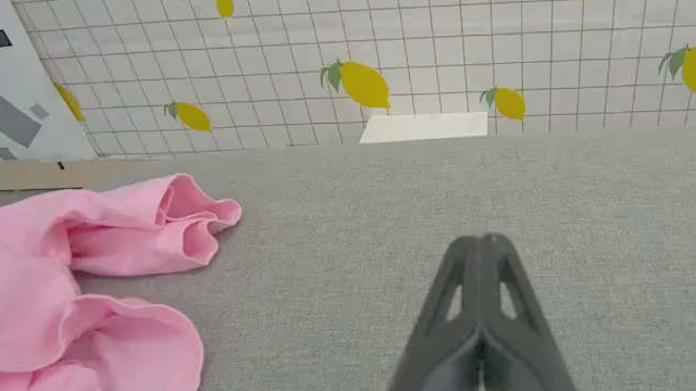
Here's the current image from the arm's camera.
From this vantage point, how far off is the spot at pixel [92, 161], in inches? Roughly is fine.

about 46 inches

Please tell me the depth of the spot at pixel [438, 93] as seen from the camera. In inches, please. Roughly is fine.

about 36 inches

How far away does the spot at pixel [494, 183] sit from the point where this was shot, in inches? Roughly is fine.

about 14 inches

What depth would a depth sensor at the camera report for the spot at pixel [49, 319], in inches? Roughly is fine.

about 11 inches

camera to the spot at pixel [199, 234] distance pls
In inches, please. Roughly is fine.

about 14 inches

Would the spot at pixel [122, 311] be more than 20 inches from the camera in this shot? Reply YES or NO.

NO

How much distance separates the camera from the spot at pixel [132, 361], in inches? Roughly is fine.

about 11 inches

